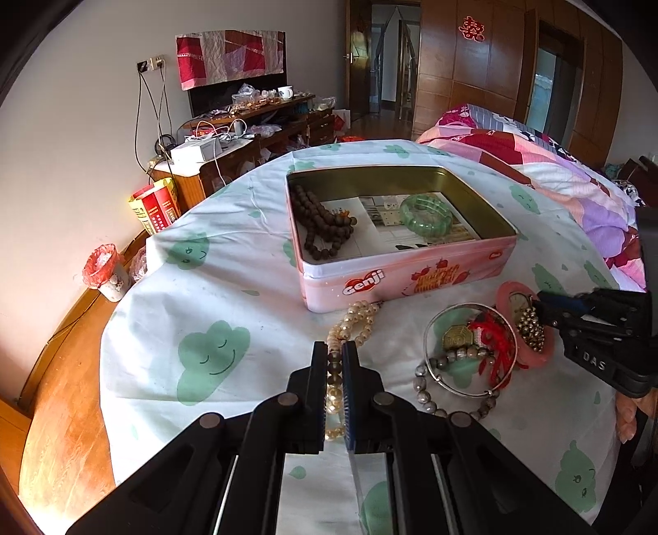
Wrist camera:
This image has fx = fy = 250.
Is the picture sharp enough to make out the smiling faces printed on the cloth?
Yes, the image is clear enough to see the printed smiling faces.
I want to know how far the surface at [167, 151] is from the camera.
about 985 millimetres
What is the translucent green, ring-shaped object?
A green bangle
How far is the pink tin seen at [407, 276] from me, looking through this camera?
about 178 millimetres
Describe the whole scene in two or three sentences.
A pale cloth with green cloud-like shapes is spread over a surface in a room, with a pink tin and several pieces of beaded jewelry on it. Black gripper jaws reach in from the bottom, and another gripper is at the right edge. Behind are colorful bedding, a cluttered wooden desk, a partly covered screen and wooden doors.
